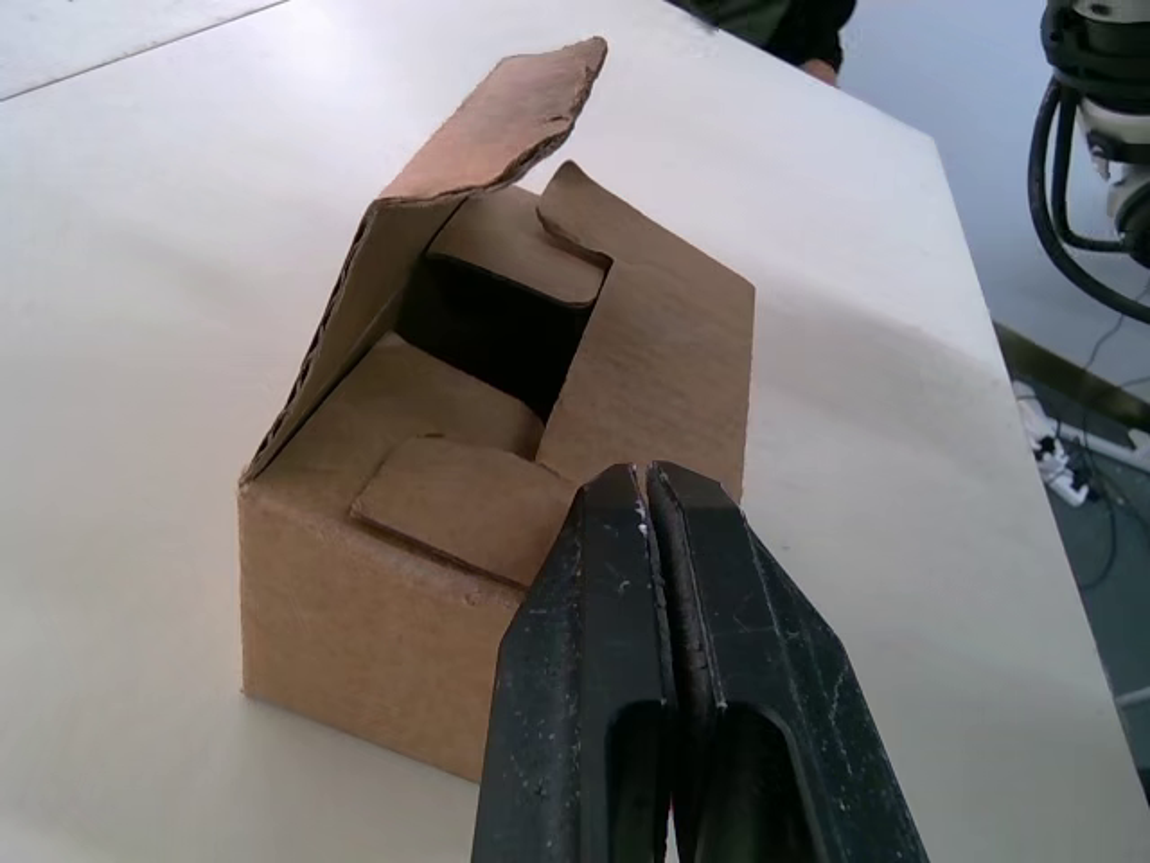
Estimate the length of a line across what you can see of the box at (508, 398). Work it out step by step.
Real span ≈ 12.9 cm
Edges: (244, 686), (662, 231)
Span in pixels = sqrt((662 - 244)^2 + (686 - 231)^2) = 618 px
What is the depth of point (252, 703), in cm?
12.6
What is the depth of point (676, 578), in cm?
6.8
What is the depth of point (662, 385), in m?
0.13
